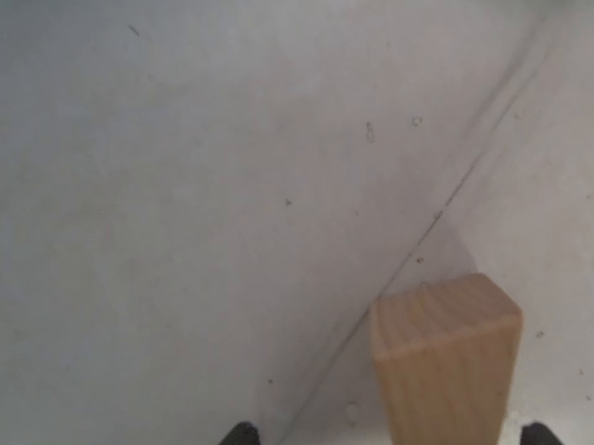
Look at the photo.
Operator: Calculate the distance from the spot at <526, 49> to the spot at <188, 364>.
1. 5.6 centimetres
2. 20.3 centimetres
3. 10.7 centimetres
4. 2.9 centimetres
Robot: 3
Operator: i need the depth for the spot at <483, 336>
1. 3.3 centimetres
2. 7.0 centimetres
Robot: 2
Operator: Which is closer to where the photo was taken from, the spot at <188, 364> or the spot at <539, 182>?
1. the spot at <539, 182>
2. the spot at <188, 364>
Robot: 1
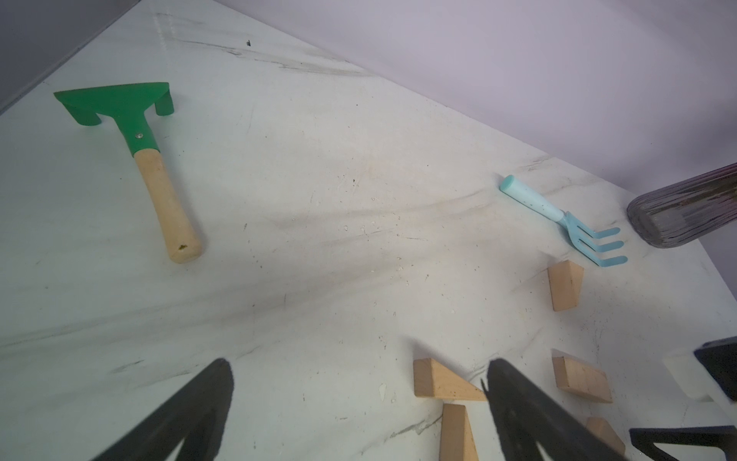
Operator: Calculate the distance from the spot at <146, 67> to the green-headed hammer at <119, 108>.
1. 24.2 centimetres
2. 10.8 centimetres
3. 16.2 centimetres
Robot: 2
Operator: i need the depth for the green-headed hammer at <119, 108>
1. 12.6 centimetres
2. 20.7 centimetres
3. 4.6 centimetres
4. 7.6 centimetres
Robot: 2
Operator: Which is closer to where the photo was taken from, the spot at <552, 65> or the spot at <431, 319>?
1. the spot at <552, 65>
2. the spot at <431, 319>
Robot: 2
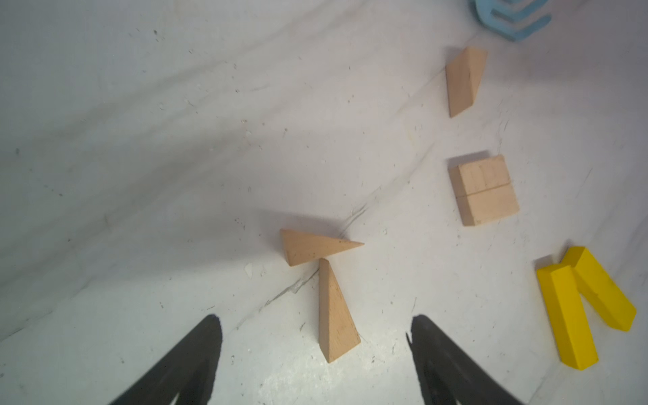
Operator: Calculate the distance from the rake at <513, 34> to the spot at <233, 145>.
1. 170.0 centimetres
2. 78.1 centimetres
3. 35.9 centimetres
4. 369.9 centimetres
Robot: 3
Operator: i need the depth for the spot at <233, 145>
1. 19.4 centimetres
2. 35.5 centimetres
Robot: 1
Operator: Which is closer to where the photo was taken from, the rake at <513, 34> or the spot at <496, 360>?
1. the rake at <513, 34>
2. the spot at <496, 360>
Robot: 2
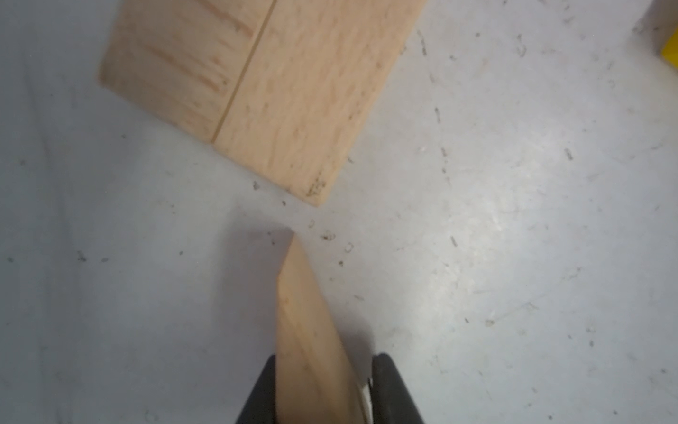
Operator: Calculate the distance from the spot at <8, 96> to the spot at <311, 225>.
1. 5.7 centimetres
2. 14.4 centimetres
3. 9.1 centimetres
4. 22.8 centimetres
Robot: 3
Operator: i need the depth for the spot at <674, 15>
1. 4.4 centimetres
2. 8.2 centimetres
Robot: 2
